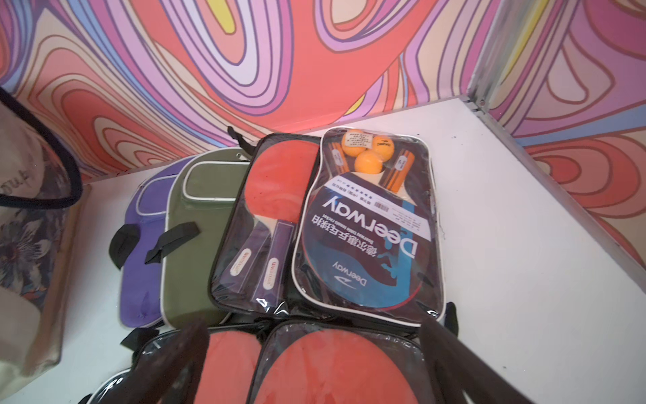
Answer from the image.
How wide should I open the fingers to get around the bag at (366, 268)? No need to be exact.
~0.17m.
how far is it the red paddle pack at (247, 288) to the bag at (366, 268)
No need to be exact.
~0.13m.
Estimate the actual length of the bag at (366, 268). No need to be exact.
~0.25m.
